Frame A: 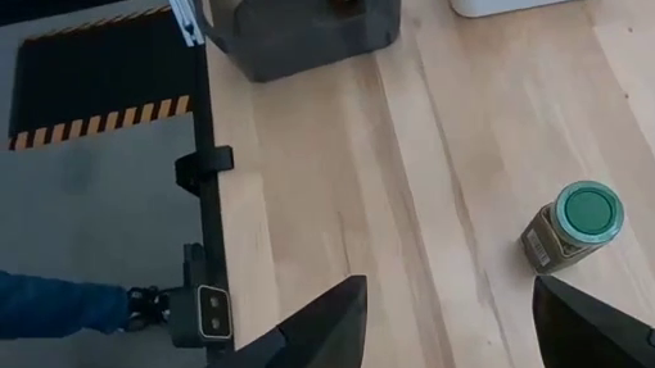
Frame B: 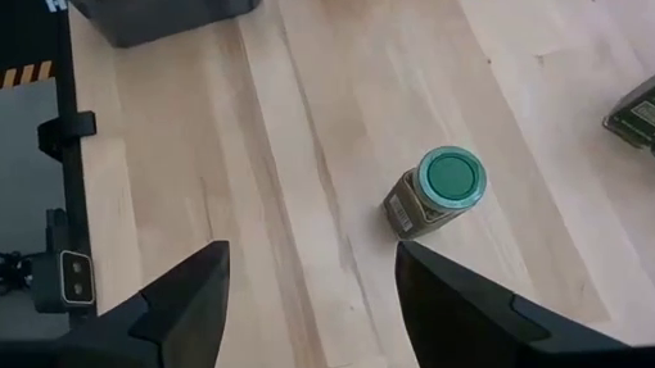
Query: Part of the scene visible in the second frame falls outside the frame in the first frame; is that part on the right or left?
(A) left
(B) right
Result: (B)
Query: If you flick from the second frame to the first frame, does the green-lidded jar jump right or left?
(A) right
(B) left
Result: (A)
